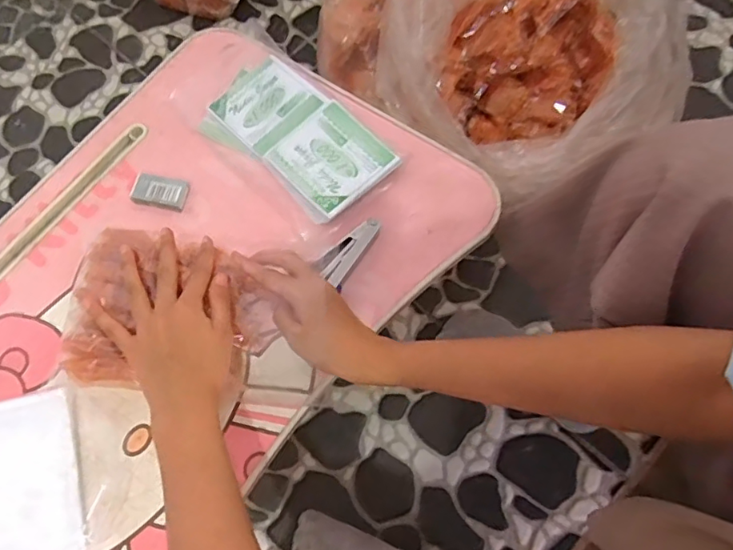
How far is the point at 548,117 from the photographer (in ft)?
2.365

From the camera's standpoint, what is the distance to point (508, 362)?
1.226 ft

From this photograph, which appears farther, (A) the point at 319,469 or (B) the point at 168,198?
(A) the point at 319,469

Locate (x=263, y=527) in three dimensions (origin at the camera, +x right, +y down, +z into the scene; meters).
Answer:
(-0.125, 0.303, 0.632)

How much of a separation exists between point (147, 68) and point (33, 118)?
7.96 inches

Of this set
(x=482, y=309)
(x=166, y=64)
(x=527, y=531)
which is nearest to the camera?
(x=166, y=64)

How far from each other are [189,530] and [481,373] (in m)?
0.211

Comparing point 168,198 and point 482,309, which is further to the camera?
point 482,309

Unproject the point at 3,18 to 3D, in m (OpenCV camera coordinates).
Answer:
(-0.632, -0.447, 0.881)

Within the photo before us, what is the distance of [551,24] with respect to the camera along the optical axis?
0.686 metres

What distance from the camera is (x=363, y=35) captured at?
0.669 meters

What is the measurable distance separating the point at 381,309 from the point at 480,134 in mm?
339

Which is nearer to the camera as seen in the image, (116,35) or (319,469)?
(319,469)

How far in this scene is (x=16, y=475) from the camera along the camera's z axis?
403 mm

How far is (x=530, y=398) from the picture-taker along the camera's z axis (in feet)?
1.217

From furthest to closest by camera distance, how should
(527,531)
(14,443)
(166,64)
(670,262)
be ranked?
1. (527,531)
2. (166,64)
3. (14,443)
4. (670,262)

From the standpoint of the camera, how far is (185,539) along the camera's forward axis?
0.281 m

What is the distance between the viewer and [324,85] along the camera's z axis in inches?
22.35

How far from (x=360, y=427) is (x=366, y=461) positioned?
1.62 inches

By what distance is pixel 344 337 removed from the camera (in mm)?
403

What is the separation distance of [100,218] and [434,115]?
345mm

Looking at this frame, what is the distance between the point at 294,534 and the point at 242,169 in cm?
42.1

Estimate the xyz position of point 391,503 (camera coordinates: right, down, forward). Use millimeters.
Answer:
(27, 272, 648)
